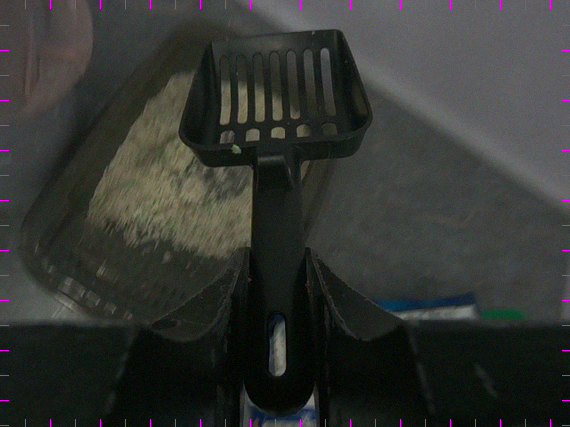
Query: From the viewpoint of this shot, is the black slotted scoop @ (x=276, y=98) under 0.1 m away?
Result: no
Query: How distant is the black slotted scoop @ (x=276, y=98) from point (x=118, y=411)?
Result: ~0.220 m
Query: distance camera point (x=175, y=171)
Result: ~0.443 m
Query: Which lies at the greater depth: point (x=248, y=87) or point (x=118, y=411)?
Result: point (x=248, y=87)
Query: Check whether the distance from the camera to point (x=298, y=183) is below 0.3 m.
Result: yes
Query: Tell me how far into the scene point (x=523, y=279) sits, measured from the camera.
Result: ~0.560 m
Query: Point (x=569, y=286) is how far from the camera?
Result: ~0.584 m
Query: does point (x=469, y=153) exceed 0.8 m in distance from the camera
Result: no
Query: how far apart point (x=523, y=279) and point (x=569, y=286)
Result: ~0.100 m
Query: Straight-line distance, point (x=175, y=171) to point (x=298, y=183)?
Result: ~0.326 m
